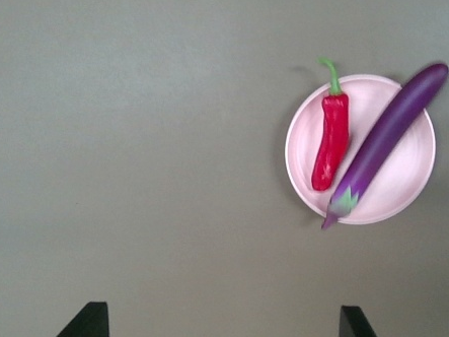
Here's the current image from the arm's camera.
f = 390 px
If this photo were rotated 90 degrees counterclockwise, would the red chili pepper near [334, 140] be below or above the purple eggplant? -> Below
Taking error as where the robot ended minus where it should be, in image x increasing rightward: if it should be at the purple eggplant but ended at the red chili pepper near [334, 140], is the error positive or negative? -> Negative
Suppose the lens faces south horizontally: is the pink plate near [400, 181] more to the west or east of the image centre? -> West
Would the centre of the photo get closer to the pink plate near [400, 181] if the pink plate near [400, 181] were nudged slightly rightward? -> No
